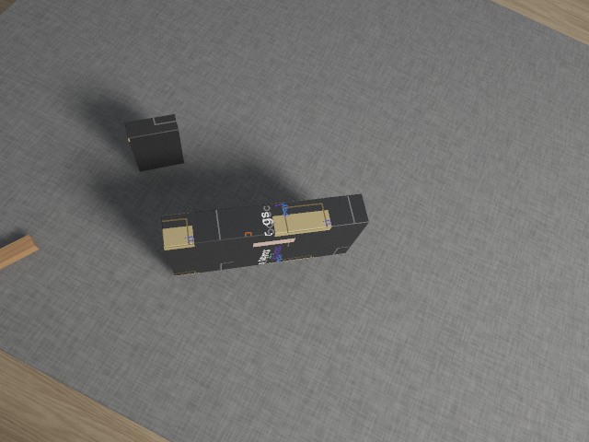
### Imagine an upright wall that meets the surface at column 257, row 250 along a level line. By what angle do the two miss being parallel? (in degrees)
0°.

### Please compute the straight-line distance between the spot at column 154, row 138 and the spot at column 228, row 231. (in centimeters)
19.2 cm.

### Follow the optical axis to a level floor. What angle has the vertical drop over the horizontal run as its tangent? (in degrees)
66°.

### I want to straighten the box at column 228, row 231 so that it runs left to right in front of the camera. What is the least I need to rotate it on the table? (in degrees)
11°.

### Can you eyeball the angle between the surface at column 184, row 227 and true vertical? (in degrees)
90°.

